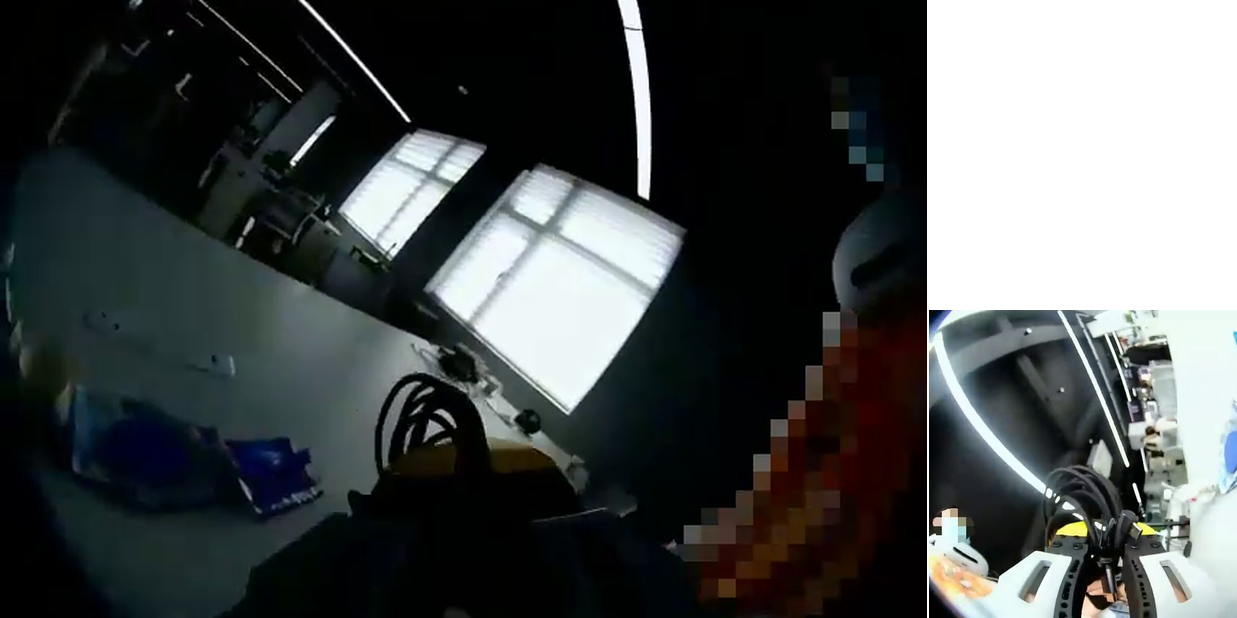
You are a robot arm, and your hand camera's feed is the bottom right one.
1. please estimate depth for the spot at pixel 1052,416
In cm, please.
About 272 cm.
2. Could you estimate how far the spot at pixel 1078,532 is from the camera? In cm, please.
About 7 cm.
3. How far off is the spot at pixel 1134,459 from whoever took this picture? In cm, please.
About 469 cm.
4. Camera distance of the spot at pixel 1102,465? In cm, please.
About 373 cm.
